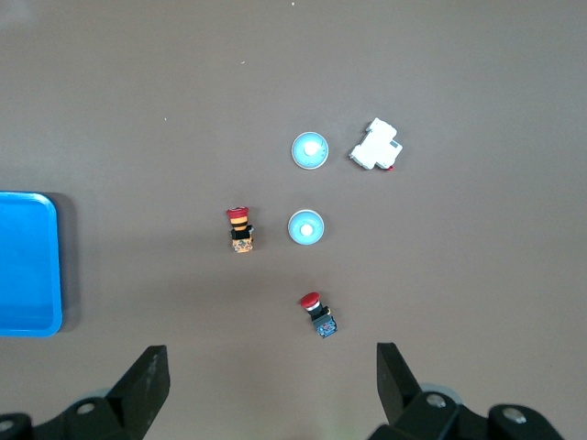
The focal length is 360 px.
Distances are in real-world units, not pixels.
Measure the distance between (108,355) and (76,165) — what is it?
14.32 inches

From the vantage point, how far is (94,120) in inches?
24.41

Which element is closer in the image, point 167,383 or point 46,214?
point 167,383

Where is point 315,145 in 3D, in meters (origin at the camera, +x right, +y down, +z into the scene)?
(0.034, -0.133, 0.619)

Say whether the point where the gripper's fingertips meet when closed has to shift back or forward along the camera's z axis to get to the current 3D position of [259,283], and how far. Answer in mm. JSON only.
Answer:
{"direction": "forward", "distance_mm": 497}

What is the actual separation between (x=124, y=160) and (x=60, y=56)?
0.20 meters

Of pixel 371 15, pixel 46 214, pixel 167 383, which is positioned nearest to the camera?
pixel 167 383

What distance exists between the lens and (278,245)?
25.63 inches

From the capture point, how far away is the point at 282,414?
2.287ft

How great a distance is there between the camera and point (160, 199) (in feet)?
2.10

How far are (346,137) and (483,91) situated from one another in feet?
0.83

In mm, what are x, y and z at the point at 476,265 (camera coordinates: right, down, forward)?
(336, 82, 655)

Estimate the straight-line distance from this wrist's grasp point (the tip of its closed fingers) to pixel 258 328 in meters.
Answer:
0.53

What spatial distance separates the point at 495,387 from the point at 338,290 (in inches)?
14.55

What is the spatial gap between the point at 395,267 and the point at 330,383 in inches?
10.28

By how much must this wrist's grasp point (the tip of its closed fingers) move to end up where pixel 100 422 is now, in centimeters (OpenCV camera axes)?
(-4.3, -0.4, -6.7)

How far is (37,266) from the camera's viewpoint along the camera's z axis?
2.136 feet

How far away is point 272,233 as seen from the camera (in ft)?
2.13

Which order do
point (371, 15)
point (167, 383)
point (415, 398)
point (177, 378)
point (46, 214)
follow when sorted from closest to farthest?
point (415, 398), point (167, 383), point (371, 15), point (46, 214), point (177, 378)

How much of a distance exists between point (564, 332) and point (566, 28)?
547mm

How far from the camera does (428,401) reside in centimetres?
10.4

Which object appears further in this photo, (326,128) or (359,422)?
(359,422)

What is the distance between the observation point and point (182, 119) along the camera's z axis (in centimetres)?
62.0

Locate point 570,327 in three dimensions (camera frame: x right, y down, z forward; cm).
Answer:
(52.6, 20.3, 67.1)

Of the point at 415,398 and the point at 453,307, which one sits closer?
the point at 415,398

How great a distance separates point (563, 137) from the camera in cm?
62.3

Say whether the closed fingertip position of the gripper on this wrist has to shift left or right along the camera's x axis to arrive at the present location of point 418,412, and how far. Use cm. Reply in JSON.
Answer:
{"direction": "right", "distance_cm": 4.6}
